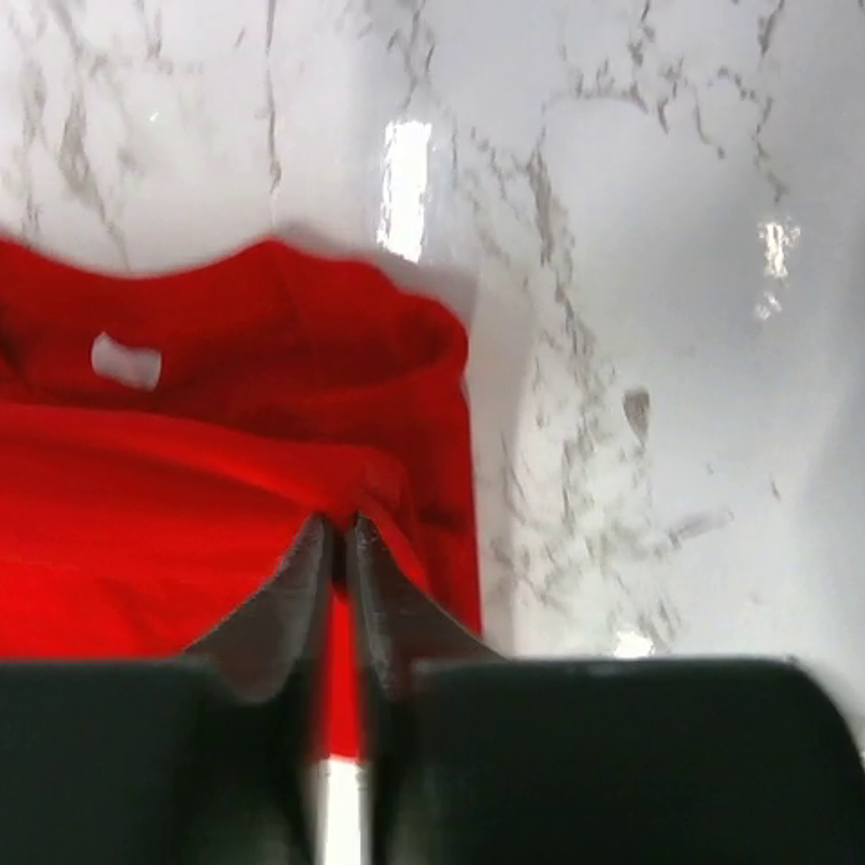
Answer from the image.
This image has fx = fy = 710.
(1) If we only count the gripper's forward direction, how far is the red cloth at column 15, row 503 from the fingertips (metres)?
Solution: 0.043 metres from the fingertips.
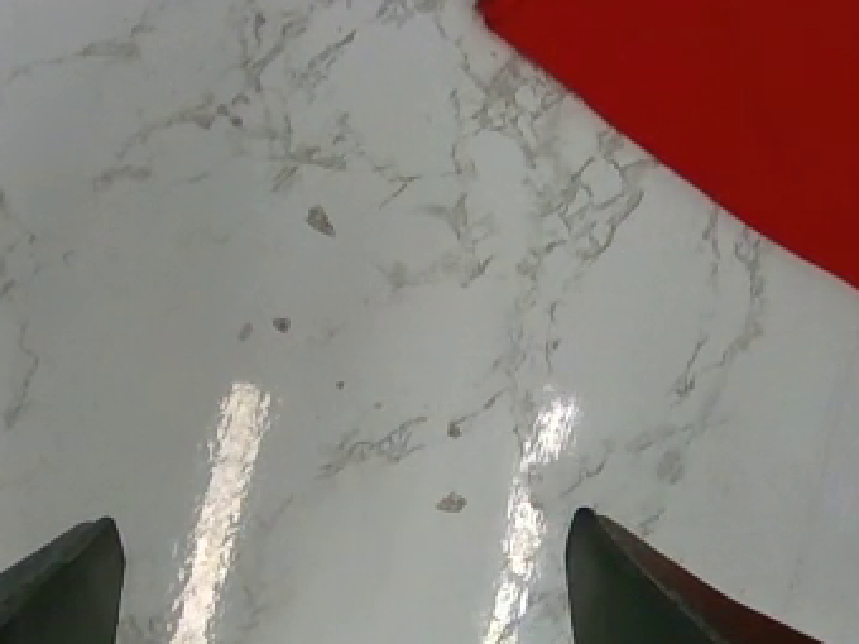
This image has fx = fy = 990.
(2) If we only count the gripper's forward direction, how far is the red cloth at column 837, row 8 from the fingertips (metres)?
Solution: 0.265 metres from the fingertips.
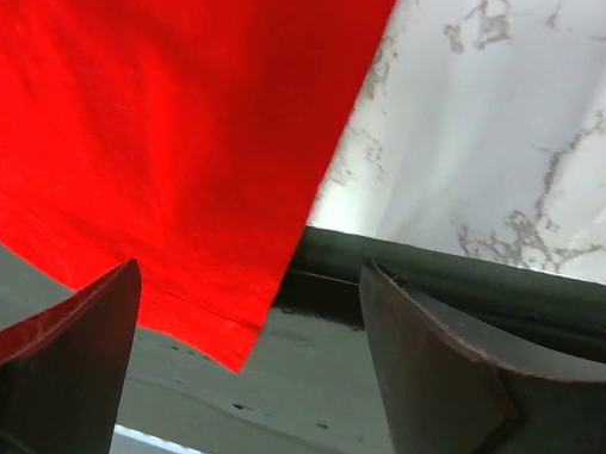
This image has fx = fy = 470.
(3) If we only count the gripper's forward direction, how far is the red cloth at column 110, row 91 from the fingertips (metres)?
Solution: 0.030 metres from the fingertips.
